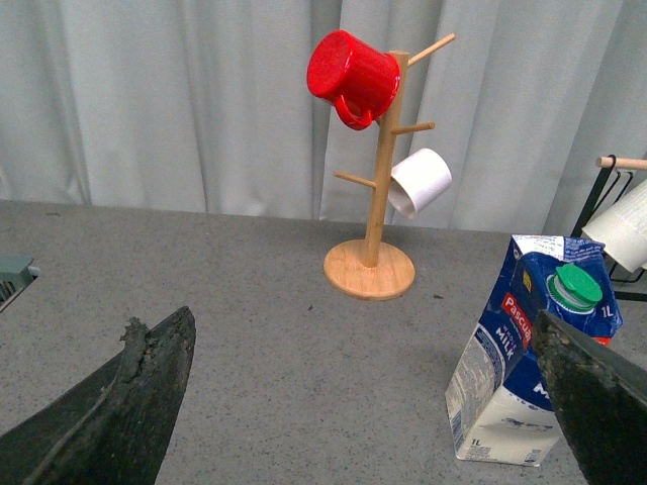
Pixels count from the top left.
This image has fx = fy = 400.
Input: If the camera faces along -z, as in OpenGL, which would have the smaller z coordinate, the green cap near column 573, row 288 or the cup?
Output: the cup
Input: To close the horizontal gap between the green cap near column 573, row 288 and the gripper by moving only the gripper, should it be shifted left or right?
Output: right
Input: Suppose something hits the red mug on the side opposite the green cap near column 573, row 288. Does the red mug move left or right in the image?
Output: right
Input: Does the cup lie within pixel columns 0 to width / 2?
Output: no
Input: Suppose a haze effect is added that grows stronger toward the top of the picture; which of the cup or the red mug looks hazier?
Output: the red mug
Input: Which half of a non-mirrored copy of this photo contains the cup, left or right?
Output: right
